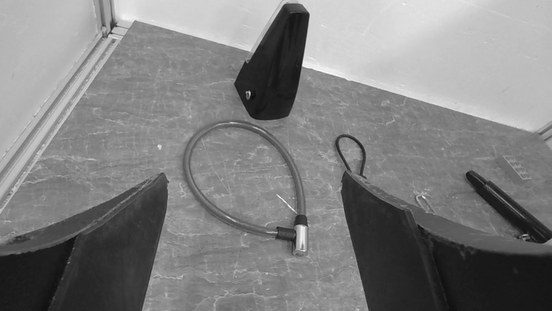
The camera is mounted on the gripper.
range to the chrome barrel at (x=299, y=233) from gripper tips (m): 0.306
